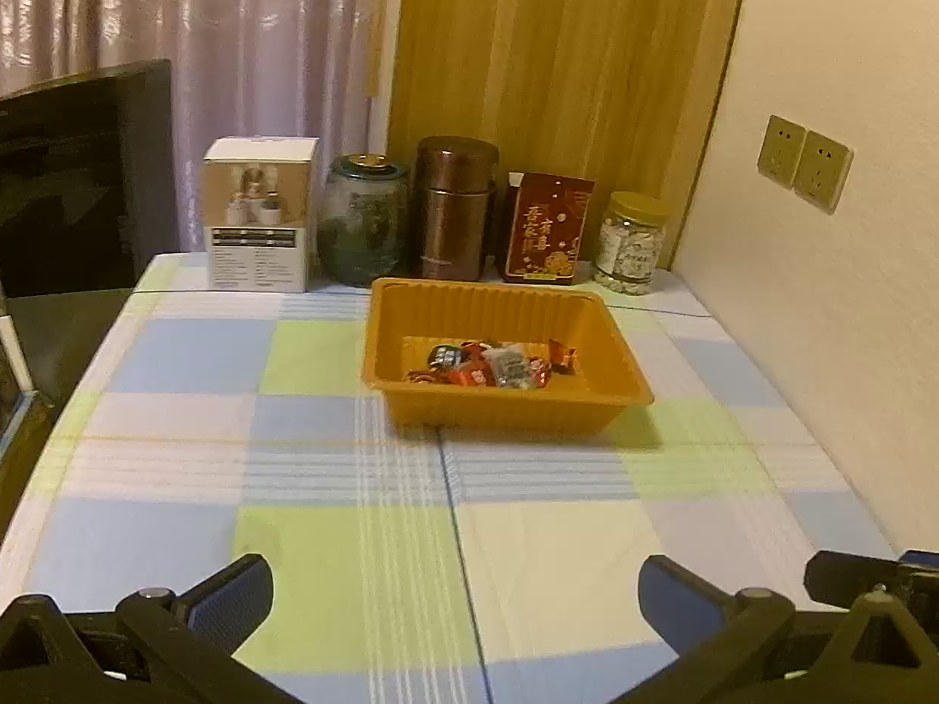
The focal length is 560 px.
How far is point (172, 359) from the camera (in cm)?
56.0
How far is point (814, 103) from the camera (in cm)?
52.7
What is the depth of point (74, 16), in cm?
94.2
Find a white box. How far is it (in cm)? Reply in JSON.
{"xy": [255, 182], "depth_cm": 59.4}
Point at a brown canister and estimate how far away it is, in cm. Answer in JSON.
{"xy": [452, 175], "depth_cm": 66.7}
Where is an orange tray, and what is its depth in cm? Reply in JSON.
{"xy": [415, 315], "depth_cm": 64.0}
